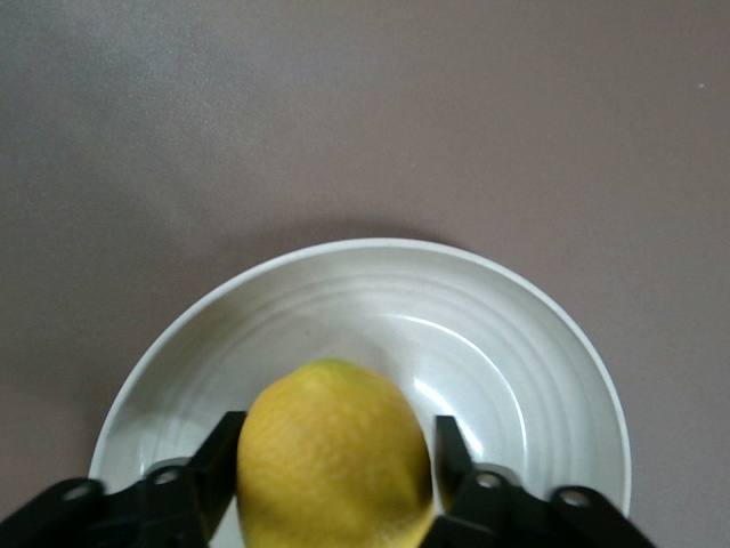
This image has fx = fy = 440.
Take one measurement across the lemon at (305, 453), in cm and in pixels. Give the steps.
True span ≈ 5.6 cm
Edge pixels: (237, 453), (427, 453)
Span in pixels = 427 − 237 = 190 px
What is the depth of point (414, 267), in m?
0.160
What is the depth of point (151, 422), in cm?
15.2
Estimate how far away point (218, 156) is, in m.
0.163
